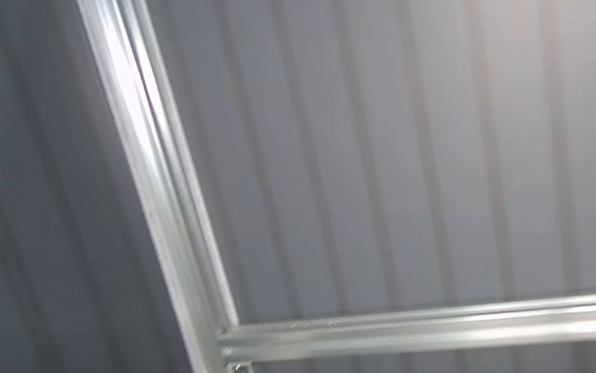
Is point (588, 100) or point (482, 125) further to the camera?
point (482, 125)

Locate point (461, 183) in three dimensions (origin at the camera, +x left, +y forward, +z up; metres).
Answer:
(-0.148, 0.447, 0.002)

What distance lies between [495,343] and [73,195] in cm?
39.3

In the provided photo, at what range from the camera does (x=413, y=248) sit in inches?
18.78

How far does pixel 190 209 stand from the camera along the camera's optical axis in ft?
1.845

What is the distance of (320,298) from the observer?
20.88 inches

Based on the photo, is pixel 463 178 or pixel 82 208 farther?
pixel 82 208

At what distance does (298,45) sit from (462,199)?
0.197 m

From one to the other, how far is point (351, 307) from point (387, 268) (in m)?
0.059

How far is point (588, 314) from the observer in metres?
0.399

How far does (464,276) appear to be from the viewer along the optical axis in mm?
460

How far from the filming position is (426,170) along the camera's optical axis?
460 millimetres

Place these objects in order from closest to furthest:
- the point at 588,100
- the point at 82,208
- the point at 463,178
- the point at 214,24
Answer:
the point at 588,100 → the point at 463,178 → the point at 82,208 → the point at 214,24

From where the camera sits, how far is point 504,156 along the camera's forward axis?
1.401 feet

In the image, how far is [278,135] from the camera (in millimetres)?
518

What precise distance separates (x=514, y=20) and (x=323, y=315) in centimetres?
31.6

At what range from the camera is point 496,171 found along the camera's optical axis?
1.419 feet

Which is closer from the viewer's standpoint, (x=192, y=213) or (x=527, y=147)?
(x=527, y=147)

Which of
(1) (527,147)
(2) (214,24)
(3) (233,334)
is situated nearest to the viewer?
(1) (527,147)

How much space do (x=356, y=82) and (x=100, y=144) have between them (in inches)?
9.55

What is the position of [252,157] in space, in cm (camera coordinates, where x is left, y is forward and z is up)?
(4.1, 53.4, 2.3)

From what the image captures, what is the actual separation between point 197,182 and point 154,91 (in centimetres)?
9.0

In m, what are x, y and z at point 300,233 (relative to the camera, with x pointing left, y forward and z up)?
(-0.005, 0.527, -0.047)
